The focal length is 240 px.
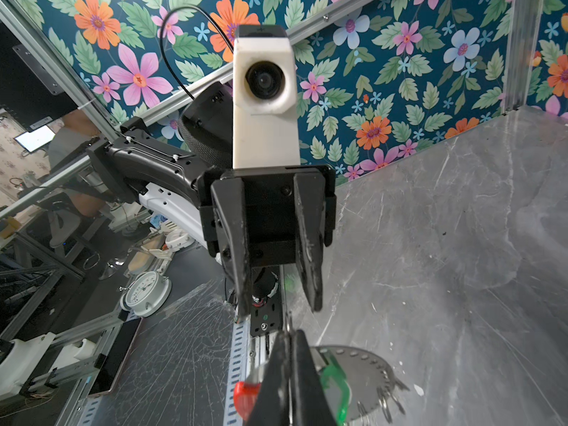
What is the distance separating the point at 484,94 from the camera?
0.653 m

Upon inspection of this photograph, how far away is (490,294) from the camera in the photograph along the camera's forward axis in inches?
14.59

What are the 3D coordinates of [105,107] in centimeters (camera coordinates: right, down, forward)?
(-45.7, -25.6, 61.7)

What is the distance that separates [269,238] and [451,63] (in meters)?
0.731

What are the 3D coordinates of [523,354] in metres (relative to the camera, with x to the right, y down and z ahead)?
(0.314, 0.176, 0.312)

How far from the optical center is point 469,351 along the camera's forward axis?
339mm

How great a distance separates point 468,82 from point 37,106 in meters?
1.155

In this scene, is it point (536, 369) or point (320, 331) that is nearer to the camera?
point (536, 369)

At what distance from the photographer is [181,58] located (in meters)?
0.565

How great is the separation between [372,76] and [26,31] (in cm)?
77.5

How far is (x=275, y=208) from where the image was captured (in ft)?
0.565

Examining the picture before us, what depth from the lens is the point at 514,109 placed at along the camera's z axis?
64.9 centimetres

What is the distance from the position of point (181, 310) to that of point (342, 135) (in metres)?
0.641

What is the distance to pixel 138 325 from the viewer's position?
0.667 m

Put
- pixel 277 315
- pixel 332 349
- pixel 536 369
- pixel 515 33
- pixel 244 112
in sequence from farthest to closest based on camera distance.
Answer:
pixel 515 33 → pixel 277 315 → pixel 536 369 → pixel 244 112 → pixel 332 349

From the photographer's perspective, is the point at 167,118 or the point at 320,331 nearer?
the point at 320,331

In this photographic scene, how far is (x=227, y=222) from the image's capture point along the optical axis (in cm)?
13.4

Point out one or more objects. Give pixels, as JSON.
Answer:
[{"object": "green-tagged key", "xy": [337, 377]}, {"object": "small split rings", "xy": [385, 399]}]
